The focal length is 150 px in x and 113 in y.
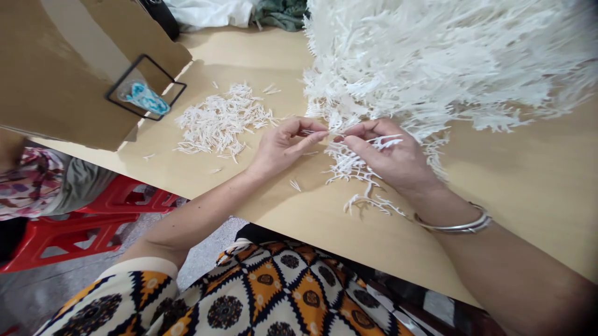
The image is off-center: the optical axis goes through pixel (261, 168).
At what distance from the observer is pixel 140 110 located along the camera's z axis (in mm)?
357

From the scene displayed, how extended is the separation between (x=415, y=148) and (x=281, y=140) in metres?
0.16

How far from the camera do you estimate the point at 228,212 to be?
0.783 feet

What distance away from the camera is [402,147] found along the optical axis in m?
0.18

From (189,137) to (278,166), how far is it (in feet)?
0.75

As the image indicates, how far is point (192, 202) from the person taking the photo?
235mm

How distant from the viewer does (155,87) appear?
1.191ft

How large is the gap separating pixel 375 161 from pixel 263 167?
0.14 meters

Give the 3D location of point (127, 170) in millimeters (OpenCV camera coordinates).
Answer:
(-312, 7, 341)

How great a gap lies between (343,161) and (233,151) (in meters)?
0.20

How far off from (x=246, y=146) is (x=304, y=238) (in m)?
0.24

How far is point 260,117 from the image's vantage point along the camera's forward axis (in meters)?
0.31

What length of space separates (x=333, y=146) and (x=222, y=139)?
21.5 cm

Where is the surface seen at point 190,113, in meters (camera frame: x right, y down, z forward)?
(-0.166, -0.170, 0.343)

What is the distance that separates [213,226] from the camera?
23.9 cm

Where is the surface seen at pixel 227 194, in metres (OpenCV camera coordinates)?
(-0.052, 0.054, 0.225)

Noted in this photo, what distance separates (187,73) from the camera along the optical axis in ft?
1.26

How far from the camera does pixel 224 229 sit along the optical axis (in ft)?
3.35
